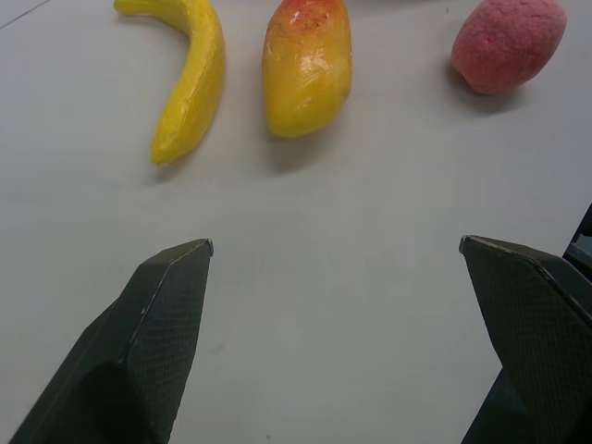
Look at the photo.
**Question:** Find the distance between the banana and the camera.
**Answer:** 21.9 cm.

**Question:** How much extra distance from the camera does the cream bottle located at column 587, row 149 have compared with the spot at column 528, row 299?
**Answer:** I don't see the cream bottle anywhere in the frame.

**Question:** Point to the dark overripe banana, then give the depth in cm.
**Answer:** I can't answer that: there isn't a dark overripe banana in the photo.

